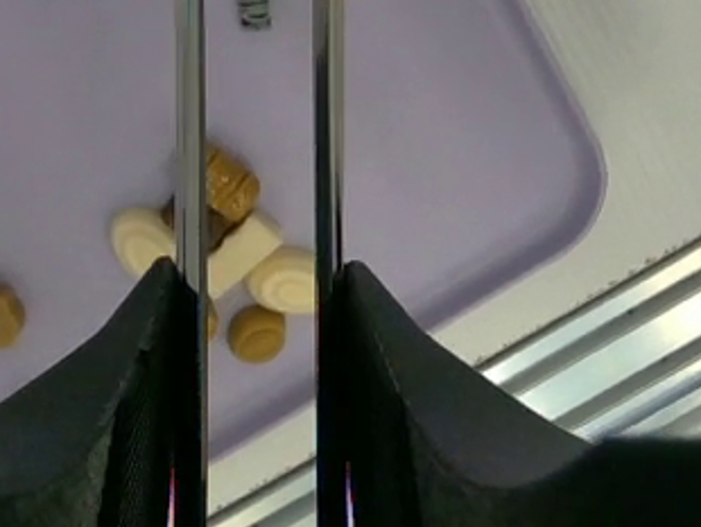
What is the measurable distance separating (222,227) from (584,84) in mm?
157

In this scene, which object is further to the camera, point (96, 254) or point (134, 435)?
point (96, 254)

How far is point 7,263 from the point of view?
347 millimetres

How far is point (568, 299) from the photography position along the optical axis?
0.39 m

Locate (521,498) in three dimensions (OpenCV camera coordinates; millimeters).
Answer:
(9, 12, 47)

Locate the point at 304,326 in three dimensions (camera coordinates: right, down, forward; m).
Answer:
(-0.020, 0.026, 0.377)

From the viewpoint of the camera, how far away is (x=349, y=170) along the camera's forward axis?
357 millimetres

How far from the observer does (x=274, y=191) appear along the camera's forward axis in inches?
13.94

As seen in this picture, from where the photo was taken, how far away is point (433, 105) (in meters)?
0.35

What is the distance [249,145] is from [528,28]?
0.12 m

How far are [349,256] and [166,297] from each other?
0.815ft

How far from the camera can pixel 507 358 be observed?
40.0cm

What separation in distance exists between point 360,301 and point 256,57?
0.23 metres

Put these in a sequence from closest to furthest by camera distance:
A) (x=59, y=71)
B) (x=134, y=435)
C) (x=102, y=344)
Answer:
(x=134, y=435) → (x=102, y=344) → (x=59, y=71)

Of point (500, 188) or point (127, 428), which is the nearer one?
point (127, 428)

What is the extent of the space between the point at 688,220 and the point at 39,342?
27.8cm

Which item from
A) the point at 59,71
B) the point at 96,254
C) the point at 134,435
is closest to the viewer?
the point at 134,435

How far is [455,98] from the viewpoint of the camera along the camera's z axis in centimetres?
35.3

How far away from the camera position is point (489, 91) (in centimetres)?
35.4

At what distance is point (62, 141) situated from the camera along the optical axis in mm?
334

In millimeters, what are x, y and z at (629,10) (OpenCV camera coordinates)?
(111, -101, 354)

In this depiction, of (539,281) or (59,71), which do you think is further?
(539,281)

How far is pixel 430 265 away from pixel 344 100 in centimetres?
8.0
